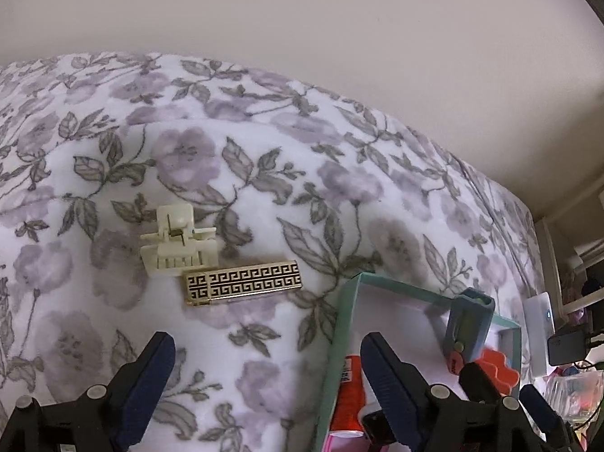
### Give me the width of the gold-and-black patterned bar near column 243, row 285, please. Roughly is fine.
2 cm.

### How long do you think the gold-and-black patterned bar near column 243, row 285 is? Roughly is fine.
8 cm.

### Q: distance between the floral blanket near column 42, row 223 and the teal-rimmed box near column 342, row 309? Roughly is fine.
26 cm.

